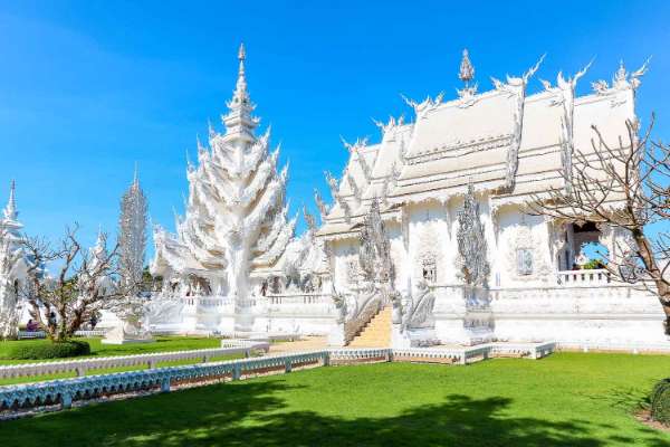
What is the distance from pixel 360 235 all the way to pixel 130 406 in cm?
1902

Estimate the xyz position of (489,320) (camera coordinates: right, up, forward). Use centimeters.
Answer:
(504, -315, 1789)

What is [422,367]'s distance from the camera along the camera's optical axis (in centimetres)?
1162

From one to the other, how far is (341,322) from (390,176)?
12.6 meters

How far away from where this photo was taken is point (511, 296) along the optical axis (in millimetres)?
17953

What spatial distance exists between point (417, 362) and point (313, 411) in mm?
6262

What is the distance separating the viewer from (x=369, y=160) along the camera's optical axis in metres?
32.1

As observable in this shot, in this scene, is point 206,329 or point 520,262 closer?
point 520,262

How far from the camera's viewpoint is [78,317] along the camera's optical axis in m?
14.4

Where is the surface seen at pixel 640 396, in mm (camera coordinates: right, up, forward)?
(4433, -2504, 7965)

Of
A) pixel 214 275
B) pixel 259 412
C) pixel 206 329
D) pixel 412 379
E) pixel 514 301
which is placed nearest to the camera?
pixel 259 412

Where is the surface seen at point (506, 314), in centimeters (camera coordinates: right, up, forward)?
(559, -297, 1789)

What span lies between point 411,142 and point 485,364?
16.9 m

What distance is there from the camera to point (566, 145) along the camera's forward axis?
20938 mm

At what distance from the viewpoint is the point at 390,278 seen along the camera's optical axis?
74.1 feet

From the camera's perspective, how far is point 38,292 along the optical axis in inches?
576

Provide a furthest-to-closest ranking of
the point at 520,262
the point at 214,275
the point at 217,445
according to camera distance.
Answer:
the point at 214,275
the point at 520,262
the point at 217,445

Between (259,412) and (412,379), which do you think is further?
(412,379)

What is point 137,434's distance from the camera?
5742mm

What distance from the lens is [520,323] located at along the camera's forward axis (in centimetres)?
1762

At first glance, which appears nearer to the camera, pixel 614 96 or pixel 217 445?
pixel 217 445

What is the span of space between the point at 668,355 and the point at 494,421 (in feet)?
33.3

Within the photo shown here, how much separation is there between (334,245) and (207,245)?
743 centimetres
